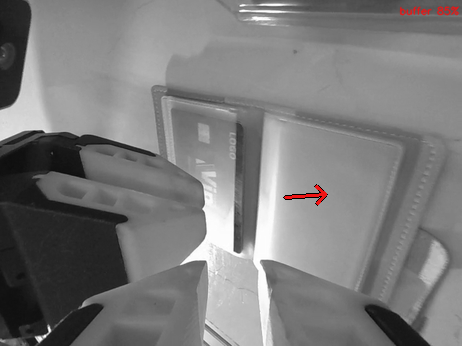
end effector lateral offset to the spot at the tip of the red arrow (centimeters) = 4.3 to the right
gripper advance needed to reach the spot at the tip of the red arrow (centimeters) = 4.5
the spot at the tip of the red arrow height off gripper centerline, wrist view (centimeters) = 0.4 up
